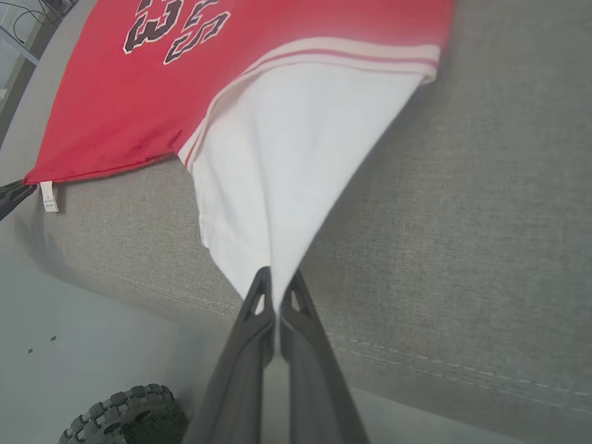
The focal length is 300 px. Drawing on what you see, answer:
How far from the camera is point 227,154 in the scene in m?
0.15

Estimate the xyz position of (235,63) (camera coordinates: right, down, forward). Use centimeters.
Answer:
(-3.6, -9.4, 17.8)

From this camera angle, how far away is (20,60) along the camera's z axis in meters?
1.30

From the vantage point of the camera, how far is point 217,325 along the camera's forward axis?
17.9cm

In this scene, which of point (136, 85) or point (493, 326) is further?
point (136, 85)

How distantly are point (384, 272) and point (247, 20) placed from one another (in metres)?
0.18

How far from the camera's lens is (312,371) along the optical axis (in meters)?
0.06

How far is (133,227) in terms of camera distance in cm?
22.4

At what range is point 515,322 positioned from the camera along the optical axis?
0.11m

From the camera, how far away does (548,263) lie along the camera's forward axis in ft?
0.35

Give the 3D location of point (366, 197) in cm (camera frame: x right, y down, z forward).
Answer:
(3.1, -1.1, 13.8)

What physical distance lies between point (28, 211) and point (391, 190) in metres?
0.43

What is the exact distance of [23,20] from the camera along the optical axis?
1.23 meters

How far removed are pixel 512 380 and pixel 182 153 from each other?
7.48 inches

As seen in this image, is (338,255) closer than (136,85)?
Yes

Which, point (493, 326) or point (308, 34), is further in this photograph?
point (308, 34)

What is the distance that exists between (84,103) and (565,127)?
0.39 meters

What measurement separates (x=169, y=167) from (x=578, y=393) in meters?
0.23

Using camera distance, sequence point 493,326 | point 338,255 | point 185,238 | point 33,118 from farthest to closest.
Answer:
point 33,118 > point 185,238 > point 338,255 > point 493,326

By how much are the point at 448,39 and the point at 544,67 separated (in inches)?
1.49

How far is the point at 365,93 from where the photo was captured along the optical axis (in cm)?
12.9

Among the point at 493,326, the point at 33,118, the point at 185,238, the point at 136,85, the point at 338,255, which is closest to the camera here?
the point at 493,326

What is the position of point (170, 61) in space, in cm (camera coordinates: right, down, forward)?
(-10.0, -12.9, 23.5)
